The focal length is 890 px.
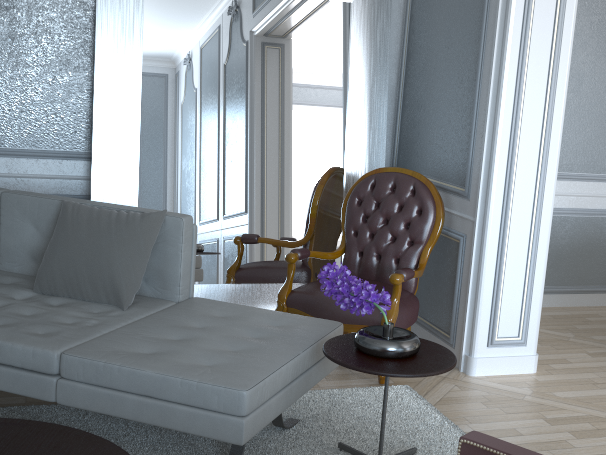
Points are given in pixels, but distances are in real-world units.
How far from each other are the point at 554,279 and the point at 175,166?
7.62 ft

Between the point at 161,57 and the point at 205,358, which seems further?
the point at 161,57

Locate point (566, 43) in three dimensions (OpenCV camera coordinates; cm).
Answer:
(109, -76, 362)

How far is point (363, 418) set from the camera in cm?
319

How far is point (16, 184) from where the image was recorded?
403 centimetres

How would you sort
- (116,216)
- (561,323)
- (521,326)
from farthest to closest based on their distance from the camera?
1. (561,323)
2. (521,326)
3. (116,216)

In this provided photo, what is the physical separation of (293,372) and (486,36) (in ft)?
5.78

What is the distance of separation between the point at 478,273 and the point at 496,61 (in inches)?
34.9

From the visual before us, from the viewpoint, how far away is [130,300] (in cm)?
306

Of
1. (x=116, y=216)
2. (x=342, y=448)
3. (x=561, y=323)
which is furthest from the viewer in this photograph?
(x=561, y=323)

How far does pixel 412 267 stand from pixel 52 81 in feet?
5.89

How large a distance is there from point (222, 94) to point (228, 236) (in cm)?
66

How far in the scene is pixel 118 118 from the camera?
13.0ft

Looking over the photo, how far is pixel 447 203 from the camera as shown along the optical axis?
397cm

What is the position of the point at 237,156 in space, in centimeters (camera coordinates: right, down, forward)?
(-30, -33, 416)

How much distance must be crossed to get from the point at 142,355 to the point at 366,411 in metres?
0.99

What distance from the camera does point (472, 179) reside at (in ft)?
12.3

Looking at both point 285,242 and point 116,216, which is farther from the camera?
point 285,242

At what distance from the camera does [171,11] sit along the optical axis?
402 centimetres

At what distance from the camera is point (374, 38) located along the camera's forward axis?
432 centimetres

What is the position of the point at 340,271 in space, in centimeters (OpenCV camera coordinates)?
(12, 14, 290)

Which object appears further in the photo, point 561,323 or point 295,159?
point 561,323

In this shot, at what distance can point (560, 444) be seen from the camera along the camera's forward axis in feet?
10.2
